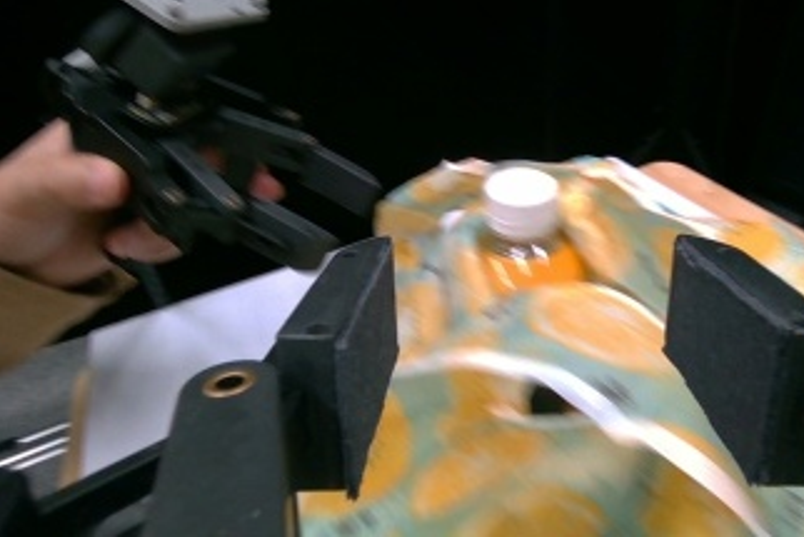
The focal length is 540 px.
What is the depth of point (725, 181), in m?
1.473
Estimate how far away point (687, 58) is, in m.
1.323
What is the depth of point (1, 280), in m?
0.263
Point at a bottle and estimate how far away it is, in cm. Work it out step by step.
Position in the image: (525, 246)
Opposite edges: (483, 237), (558, 220)
Span in the image = sqrt((558 - 483)**2 + (237 - 220)**2) = 77 px
Real span ~ 3.3 cm
Depth = focal length * real span / span in the image = 540 * 3.3 / 77 = 23.1 cm
